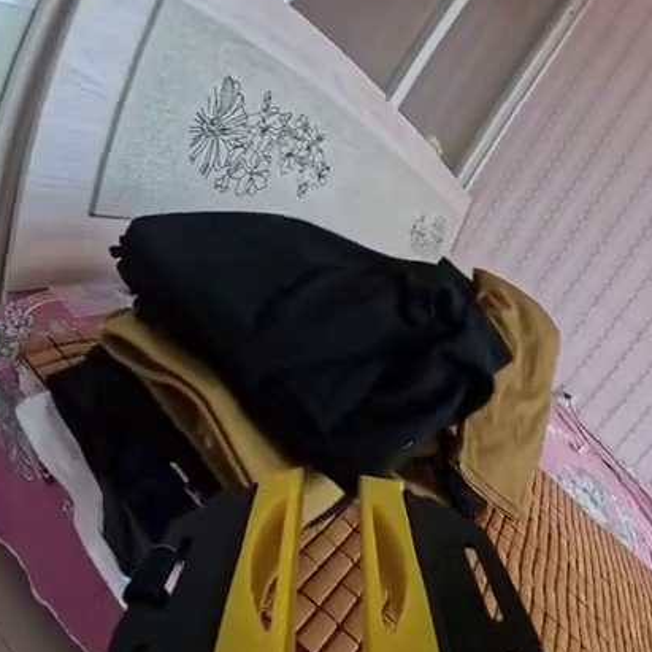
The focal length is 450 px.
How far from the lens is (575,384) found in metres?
1.979

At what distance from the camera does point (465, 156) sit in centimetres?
205.2

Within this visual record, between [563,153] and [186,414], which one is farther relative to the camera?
[563,153]

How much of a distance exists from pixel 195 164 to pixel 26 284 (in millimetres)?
322

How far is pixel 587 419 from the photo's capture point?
1.951m

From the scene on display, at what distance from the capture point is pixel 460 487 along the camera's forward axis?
1.685 feet

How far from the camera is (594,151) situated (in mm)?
1844

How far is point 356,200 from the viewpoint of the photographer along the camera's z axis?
1206mm

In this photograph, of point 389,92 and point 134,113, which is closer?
point 134,113

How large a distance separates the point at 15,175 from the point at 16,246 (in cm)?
9.7

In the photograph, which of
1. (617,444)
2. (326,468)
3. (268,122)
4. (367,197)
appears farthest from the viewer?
(617,444)

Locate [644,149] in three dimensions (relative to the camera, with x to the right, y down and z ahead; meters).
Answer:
(1.390, -0.909, 1.717)

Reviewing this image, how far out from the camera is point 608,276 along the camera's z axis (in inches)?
73.73

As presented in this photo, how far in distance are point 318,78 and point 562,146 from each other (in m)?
1.572

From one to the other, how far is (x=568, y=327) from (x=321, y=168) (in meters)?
1.538

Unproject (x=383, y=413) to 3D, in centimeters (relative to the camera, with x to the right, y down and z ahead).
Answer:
(4.0, 6.0, 30.7)

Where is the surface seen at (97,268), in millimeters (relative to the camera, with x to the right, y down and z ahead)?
(-342, -104, 646)

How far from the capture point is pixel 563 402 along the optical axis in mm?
1960

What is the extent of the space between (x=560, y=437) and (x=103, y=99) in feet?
5.211

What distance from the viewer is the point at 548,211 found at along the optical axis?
1.989 metres

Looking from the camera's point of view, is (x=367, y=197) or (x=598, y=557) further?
(x=367, y=197)

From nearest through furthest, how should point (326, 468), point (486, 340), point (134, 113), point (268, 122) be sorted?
point (326, 468)
point (486, 340)
point (134, 113)
point (268, 122)

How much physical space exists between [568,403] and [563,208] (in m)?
0.924
